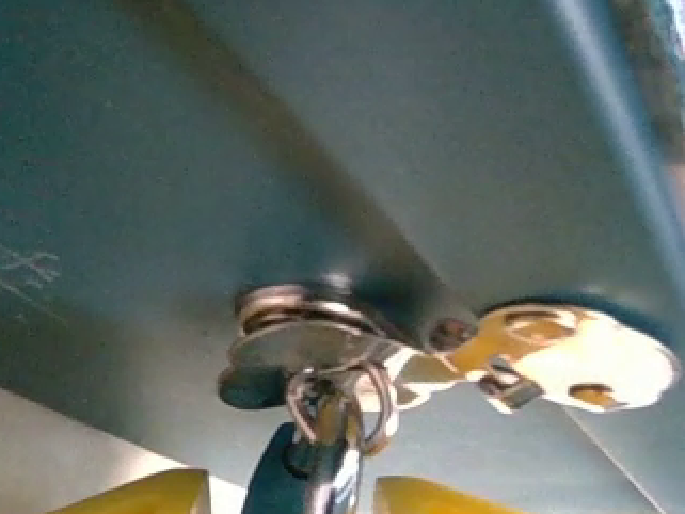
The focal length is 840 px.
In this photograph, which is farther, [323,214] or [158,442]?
[158,442]

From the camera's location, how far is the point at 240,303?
68mm

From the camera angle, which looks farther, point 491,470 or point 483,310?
point 491,470

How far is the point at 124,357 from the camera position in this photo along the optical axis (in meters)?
0.083

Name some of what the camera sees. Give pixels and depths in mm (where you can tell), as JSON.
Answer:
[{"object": "painted box", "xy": [45, 9], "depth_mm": 41}, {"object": "bright metal hasp", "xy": [558, 367], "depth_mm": 66}, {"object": "padlock", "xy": [297, 346], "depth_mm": 69}, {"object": "small ring", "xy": [340, 404]}]

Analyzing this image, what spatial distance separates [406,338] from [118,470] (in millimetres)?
57

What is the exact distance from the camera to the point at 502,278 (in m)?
0.059

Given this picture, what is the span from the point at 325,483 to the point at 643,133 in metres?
0.045

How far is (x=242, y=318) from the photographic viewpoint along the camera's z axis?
2.73 inches

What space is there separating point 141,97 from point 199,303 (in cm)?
2.7

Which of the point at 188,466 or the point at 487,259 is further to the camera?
the point at 188,466

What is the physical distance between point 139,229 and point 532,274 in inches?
1.09

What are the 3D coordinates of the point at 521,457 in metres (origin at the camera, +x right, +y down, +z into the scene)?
(0.023, 0.026, 0.112)

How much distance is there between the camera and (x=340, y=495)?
0.078 metres

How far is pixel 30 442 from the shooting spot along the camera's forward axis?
0.097 meters

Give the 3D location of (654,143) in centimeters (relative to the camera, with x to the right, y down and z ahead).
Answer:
(1.7, -0.6, 4.7)

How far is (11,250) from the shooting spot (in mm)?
64

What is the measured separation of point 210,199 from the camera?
55mm
